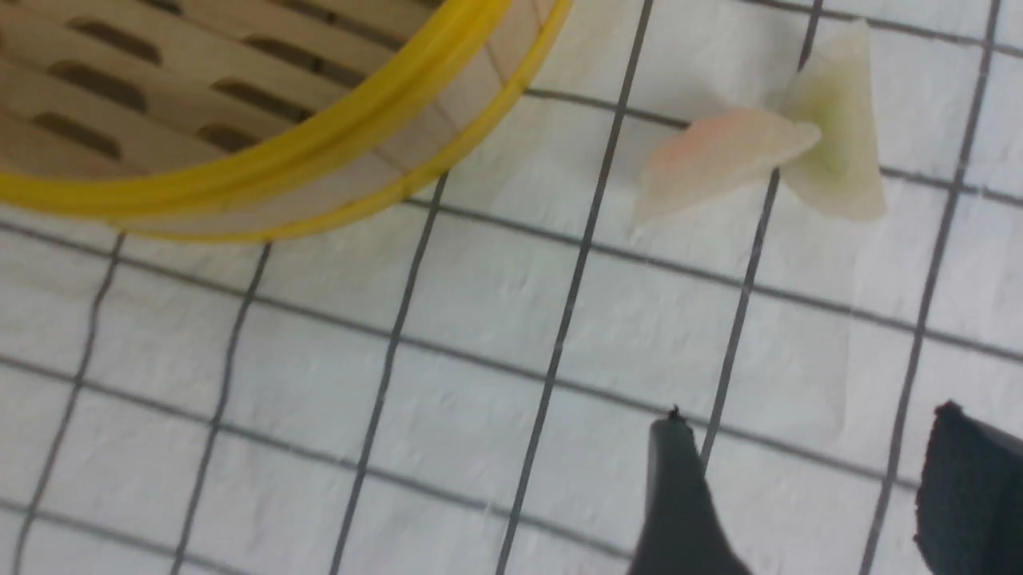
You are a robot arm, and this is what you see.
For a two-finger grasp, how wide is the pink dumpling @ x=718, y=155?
2.2 cm
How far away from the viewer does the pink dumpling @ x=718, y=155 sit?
19.7 cm
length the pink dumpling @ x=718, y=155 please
4.6 cm
